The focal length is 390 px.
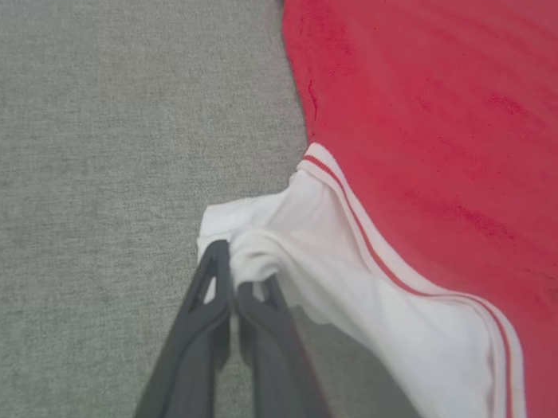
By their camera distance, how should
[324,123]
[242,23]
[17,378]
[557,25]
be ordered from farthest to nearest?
[557,25]
[242,23]
[324,123]
[17,378]

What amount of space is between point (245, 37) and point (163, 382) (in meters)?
0.223

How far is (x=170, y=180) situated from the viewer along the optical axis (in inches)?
7.04

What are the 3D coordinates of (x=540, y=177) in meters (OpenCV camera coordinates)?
(0.139, -0.017, 0.216)

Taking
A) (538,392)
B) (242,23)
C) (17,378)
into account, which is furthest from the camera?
(242,23)

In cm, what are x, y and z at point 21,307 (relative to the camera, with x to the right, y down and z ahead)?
(-9.9, 3.8, 14.1)

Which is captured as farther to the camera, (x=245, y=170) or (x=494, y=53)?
(x=494, y=53)

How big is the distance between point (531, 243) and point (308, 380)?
0.562ft

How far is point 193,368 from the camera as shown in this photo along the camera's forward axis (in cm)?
6.5

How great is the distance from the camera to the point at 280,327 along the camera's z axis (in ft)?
0.243

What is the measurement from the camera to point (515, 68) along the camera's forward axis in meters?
0.263

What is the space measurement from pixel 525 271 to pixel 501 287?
0.017 meters

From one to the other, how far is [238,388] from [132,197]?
0.093m

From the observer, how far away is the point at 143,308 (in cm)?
14.9

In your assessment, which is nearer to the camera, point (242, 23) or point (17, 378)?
point (17, 378)

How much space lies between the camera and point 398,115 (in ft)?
0.725

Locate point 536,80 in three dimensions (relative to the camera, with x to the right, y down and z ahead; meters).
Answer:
(0.165, -0.083, 0.259)

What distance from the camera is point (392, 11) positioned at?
0.277 m

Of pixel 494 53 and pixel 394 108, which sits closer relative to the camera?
pixel 394 108

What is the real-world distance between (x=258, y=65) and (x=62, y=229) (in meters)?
0.140

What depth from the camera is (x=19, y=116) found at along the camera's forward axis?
7.23 inches

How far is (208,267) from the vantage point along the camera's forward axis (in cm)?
9.1

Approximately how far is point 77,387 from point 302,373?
0.107 m
